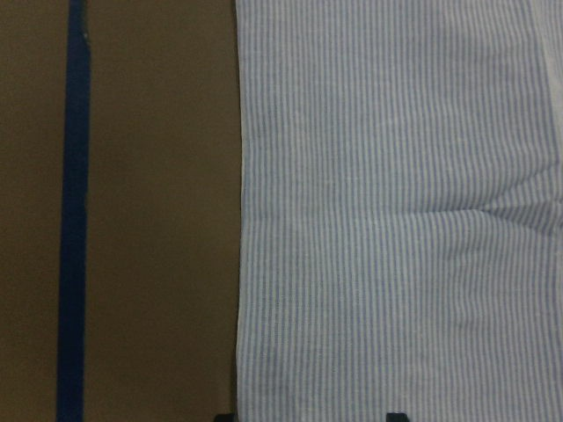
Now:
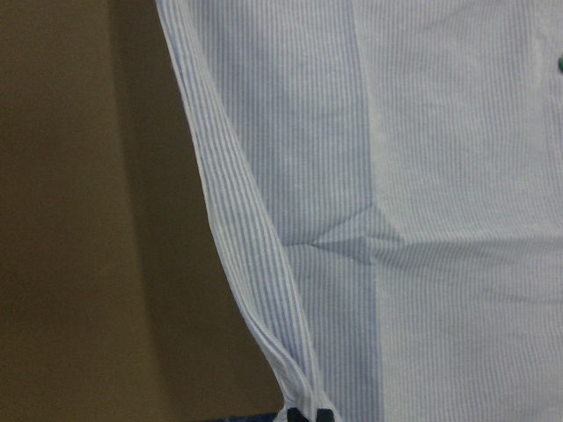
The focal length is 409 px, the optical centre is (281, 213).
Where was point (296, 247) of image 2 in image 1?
[464, 212]
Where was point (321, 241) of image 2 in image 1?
[495, 205]
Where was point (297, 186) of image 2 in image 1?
[462, 140]
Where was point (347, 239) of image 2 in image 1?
[528, 204]
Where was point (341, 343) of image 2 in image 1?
[518, 329]
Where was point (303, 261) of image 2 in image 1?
[471, 230]
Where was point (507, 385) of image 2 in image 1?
out of view
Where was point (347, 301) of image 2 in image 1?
[524, 279]
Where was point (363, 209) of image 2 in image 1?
[547, 167]
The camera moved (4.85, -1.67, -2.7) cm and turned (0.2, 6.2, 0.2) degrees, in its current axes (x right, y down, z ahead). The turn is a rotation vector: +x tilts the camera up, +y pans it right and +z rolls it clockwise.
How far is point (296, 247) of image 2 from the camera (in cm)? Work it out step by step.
In image 1: (464, 212)
Lens distortion: small
Without the rotation = (464, 212) rotated by (-0.2, -6.2, -0.2) degrees = (413, 213)
Disparity in x = 413 - 296 = 117 px
Pixels from centre = 413 - 281 = 132 px
Depth = (focal length * move right - pixels from centre * move ahead) / disparity = (409 * 4.85 - 132 * (-2.7)) / 117 = (1983.65 - (-356.4)) / 117 = 2340.05 / 117 = 20.0 cm
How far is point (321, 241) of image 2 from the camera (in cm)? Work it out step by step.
In image 1: (495, 205)
Lens distortion: small
Without the rotation = (495, 205) rotated by (-0.2, -6.2, -0.2) degrees = (441, 206)
Disparity in x = 441 - 321 = 120 px
Pixels from centre = 441 - 281 = 160 px
Depth = (focal length * move right - pixels from centre * move ahead) / disparity = (409 * 4.85 - 160 * (-2.7)) / 120 = (1983.65 - (-432)) / 120 = 2415.65 / 120 = 20.1 cm
